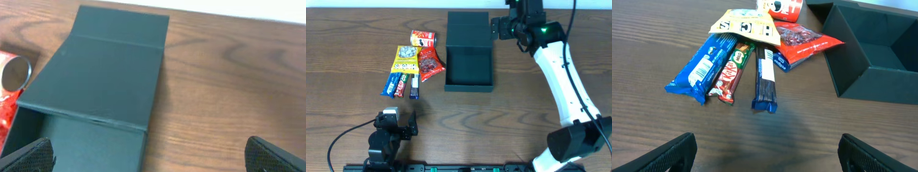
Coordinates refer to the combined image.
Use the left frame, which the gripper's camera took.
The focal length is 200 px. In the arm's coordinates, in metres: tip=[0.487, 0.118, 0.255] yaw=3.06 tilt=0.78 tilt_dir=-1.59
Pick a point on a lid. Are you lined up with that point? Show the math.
Lid: at (105, 75)
Going straight down, the gripper lands at: (154, 152)
Error right in the picture ~ -0.083 m
Error up in the picture ~ 0.123 m
Picture right, in the arm's axes = (cos(yaw), sin(yaw)) = (cos(3.06), sin(3.06)) = (-0.997, 0.082)
Picture up, in the arm's axes = (-sin(yaw), cos(yaw)) = (-0.082, -0.997)
Move = error right * picture right + error up * picture up = -0.083 * (-0.997, 0.082) + 0.123 * (-0.082, -0.997) = (0.073, -0.129) m
Goal = tip + move = (0.487, 0.118) + (0.073, -0.129) = (0.560, -0.011) m
Length of the move = sqrt(0.073**2 + (-0.129)**2) = 0.148 m
Lined up (within 0.02 m)? 0.148 >= 0.02, so no
